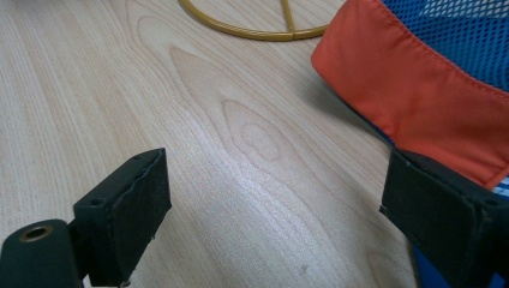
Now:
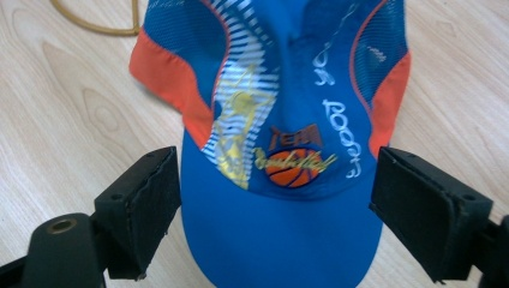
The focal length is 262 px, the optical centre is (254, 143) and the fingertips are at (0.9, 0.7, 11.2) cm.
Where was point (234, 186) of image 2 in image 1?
out of view
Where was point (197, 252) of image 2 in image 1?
out of view
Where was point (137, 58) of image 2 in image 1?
[342, 39]
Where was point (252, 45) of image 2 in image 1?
out of view
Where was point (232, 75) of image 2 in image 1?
out of view
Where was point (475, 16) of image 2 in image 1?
out of view
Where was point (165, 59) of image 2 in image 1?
[392, 39]
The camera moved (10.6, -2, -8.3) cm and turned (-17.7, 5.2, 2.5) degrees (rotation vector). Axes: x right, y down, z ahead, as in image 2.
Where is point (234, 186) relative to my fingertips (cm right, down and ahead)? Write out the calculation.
In image 1: out of view, so can't triangulate
Estimated depth ≈ 18.4 cm
Right of the camera = (x - centre x) * depth / focal length = (234 - 254) * 18.4 / 262 = -1.4 cm
Down from the camera = (y - centre y) * depth / focal length = (186 - 143) * 18.4 / 262 = 3.0 cm
From the fingertips = (right, down, depth) - fingertips = (-1.4, 3.0, 18.4) - (0.9, 0.7, 11.2) = (-2.3, 2.3, 7.2) cm
Would closing now pinch that exact spot? no
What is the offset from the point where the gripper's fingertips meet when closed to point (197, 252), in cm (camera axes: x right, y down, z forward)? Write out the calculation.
In image 1: out of view, so can't triangulate
Estimated depth ≈ 17.9 cm
Right of the camera = (x - centre x) * depth / focal length = (197 - 254) * 17.9 / 262 = -3.9 cm
Down from the camera = (y - centre y) * depth / focal length = (252 - 143) * 17.9 / 262 = 7.4 cm
From the fingertips = (right, down, depth) - fingertips = (-3.9, 7.4, 17.9) - (0.9, 0.7, 11.2) = (-4.8, 6.7, 6.7) cm
Would closing now pinch that exact spot? no
